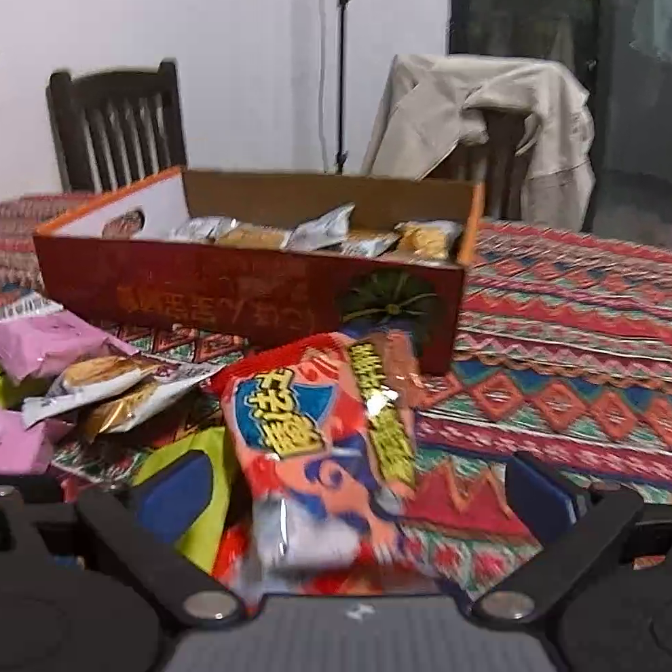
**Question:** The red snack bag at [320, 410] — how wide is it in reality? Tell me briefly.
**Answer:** Approximately 6.7 cm.

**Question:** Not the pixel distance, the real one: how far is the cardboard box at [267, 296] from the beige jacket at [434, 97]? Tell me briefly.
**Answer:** Straight line: 97.8 cm.

